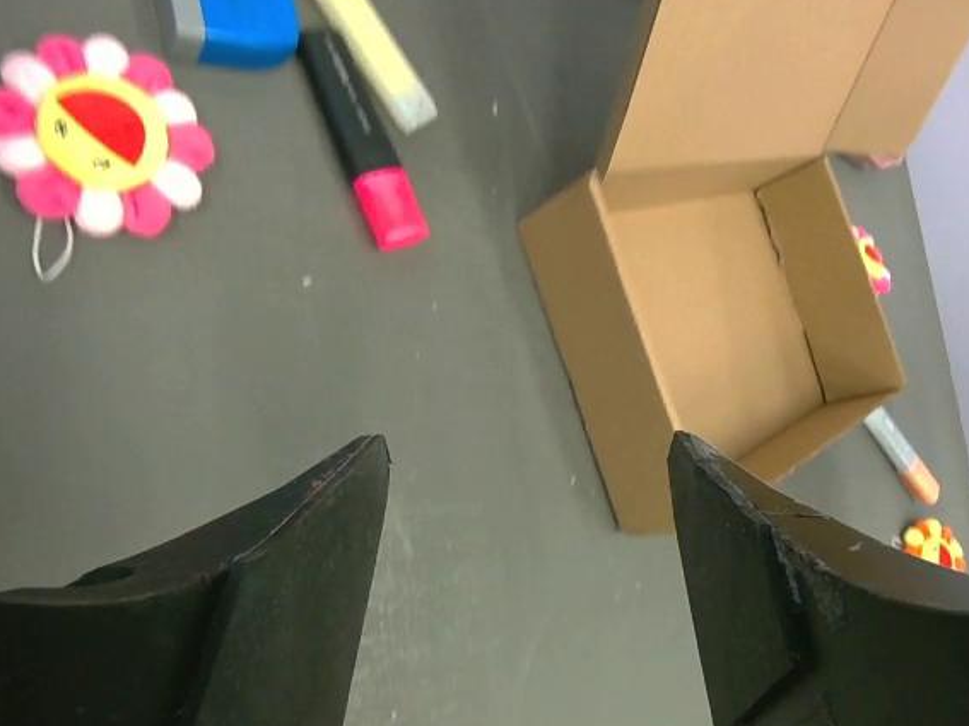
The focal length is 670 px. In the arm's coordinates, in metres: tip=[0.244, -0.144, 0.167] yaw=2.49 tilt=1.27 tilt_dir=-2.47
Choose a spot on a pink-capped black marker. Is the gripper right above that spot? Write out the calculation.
Pink-capped black marker: at (378, 175)
Going straight down, the gripper lands at: (290, 504)
Error right in the picture ≈ 0.017 m
Error up in the picture ≈ 0.145 m
Picture right, in the arm's axes = (cos(yaw), sin(yaw)) = (cos(2.49), sin(2.49)) = (-0.795, 0.606)
Picture up, in the arm's axes = (-sin(yaw), cos(yaw)) = (-0.606, -0.795)
Move = error right × picture right + error up × picture up = 0.017 × (-0.795, 0.606) + 0.145 × (-0.606, -0.795) = (-0.101, -0.105) m
Goal = tip + move = (0.244, -0.144) + (-0.101, -0.105) = (0.143, -0.249) m
Length of the move = √((-0.101)² + (-0.105)²) = 0.146 m
Lined up (within 0.02 m)? 0.146 ≥ 0.02, so no
